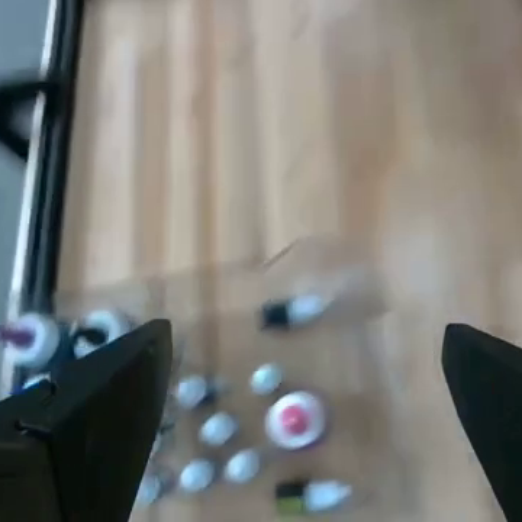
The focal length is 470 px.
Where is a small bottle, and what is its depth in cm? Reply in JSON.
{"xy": [302, 495], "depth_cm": 31.6}
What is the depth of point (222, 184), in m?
0.405
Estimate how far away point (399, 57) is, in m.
0.416
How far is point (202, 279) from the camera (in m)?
0.382
